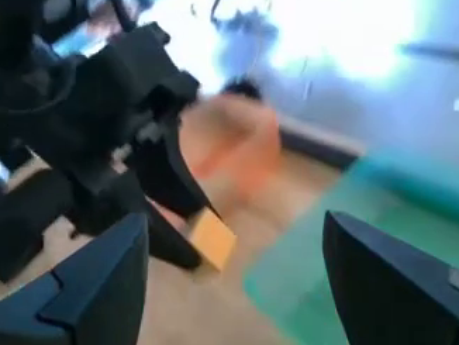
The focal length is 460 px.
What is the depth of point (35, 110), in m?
0.265
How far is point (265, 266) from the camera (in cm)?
38.0
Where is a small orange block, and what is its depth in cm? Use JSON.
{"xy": [209, 234], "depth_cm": 28.6}
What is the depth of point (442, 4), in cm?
237.0
